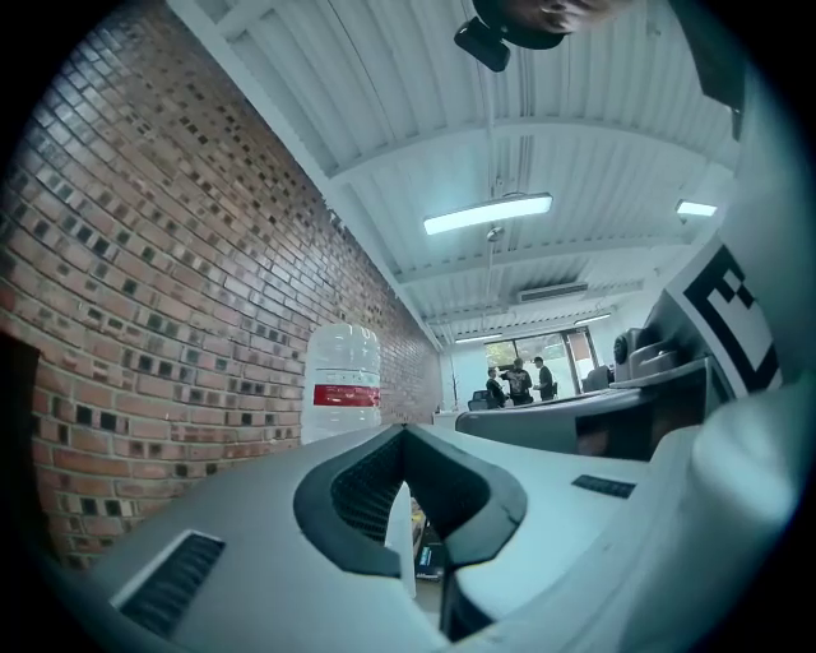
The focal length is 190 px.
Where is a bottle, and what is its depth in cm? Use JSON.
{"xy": [344, 383], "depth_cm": 48.2}
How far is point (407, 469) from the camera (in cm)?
9.1
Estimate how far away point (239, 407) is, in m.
0.53
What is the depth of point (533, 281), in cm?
309.5
